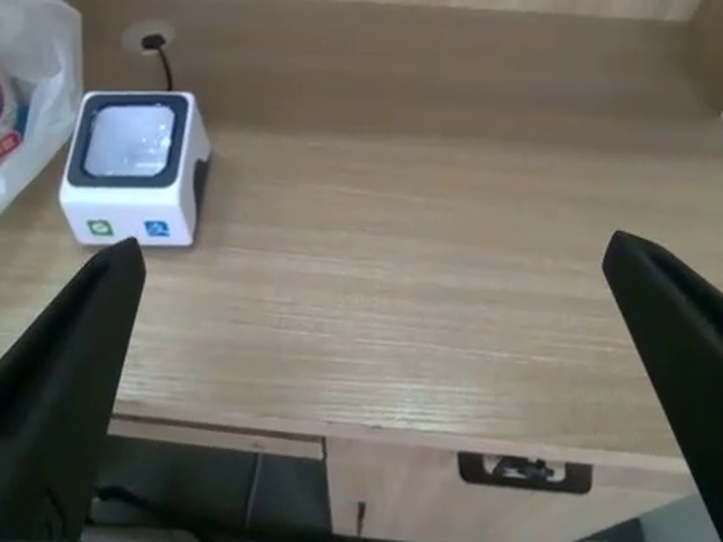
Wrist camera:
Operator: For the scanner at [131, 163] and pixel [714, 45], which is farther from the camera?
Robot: pixel [714, 45]
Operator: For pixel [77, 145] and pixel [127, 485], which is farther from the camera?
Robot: pixel [127, 485]
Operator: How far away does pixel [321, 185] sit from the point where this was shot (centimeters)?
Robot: about 51.9 cm
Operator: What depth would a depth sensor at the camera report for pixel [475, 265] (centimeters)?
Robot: about 48.4 cm
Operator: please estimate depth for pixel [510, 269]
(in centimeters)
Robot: about 48.5 cm
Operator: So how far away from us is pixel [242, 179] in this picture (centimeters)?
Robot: about 51.7 cm
